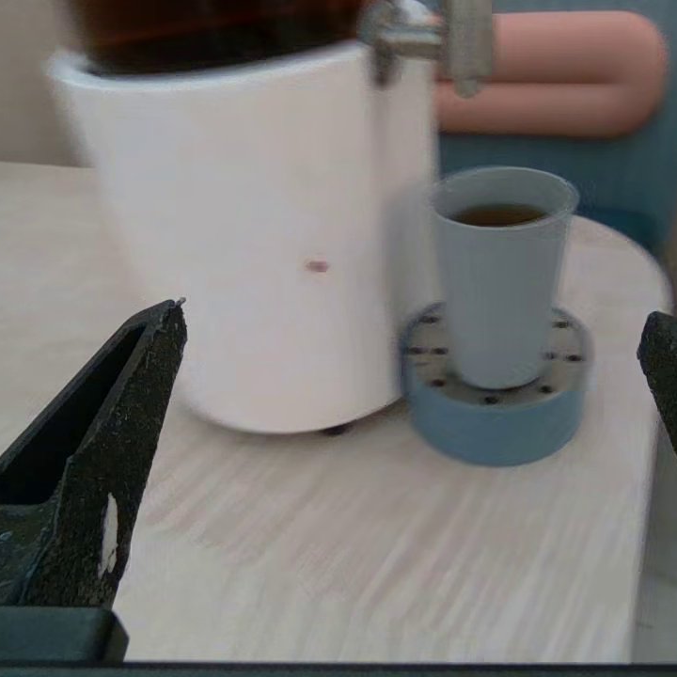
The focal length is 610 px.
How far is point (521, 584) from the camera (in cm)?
32.5
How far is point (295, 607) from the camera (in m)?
0.330
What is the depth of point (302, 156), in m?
0.319
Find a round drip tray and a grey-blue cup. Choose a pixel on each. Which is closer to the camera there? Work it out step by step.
Round drip tray: pixel (492, 426), depth: about 37.1 cm
Grey-blue cup: pixel (500, 259), depth: about 32.2 cm
Comparison: 32.2 < 37.1
Answer: grey-blue cup
